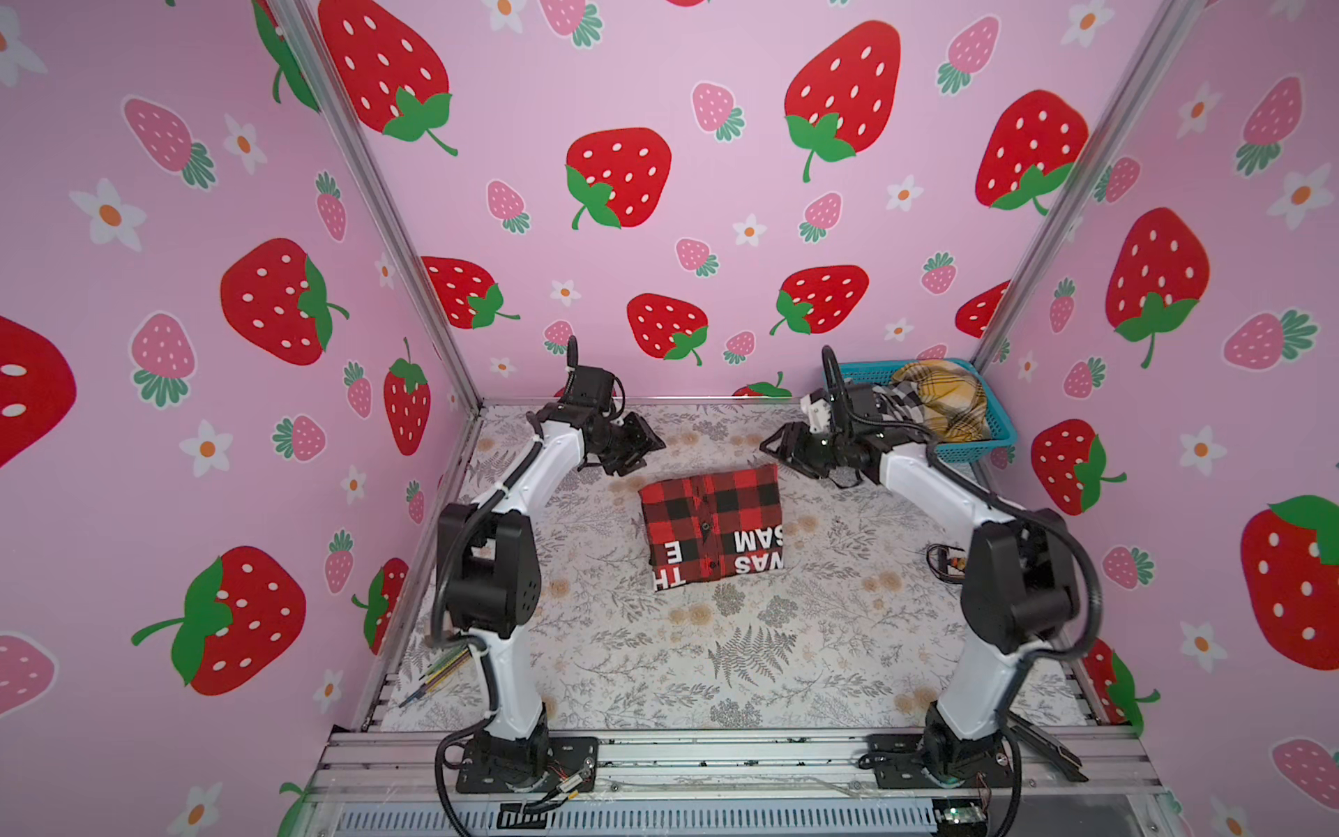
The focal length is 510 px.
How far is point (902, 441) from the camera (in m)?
0.676
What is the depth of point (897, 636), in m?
0.880
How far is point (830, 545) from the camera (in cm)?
99.1
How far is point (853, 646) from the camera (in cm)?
86.9
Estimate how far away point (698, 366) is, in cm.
119.6
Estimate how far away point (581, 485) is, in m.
1.085
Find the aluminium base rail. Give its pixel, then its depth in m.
(388, 768), 0.766 m
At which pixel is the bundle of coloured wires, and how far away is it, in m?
(441, 675), 0.828 m
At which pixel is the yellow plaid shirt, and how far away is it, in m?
(951, 397), 1.096 m
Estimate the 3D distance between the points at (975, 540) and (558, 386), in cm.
98.1
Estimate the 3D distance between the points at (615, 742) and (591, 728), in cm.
4.3
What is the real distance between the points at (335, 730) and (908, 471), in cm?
93.7
